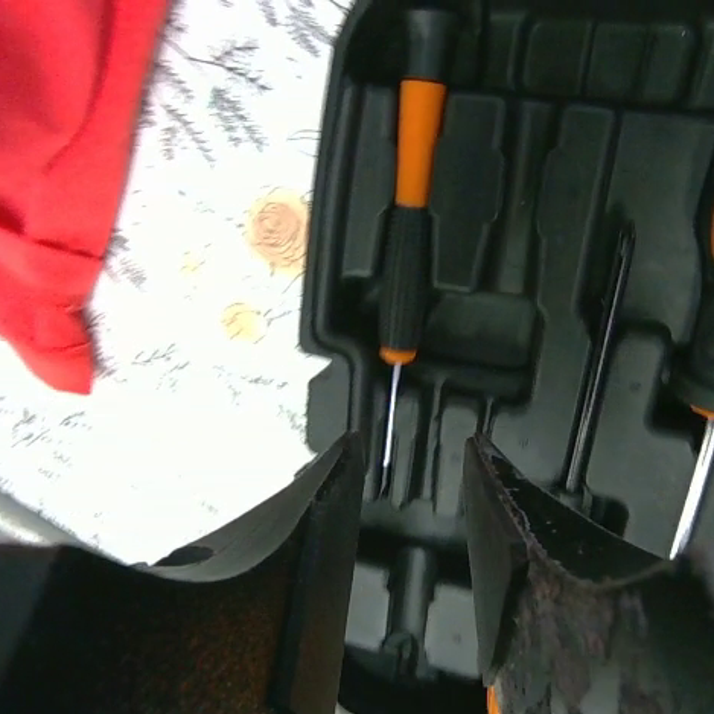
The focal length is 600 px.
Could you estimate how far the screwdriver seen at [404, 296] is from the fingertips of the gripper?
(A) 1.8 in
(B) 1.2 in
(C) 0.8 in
A
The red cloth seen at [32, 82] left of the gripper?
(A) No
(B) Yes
B
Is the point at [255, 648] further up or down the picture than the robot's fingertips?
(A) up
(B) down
B
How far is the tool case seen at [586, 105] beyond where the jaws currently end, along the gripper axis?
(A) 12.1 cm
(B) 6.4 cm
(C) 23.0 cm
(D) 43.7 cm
B
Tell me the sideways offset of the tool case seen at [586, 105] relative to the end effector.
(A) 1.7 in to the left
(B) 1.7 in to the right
B
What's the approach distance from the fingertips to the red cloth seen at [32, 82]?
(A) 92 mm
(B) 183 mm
A
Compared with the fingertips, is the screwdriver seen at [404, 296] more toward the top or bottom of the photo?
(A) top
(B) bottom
A
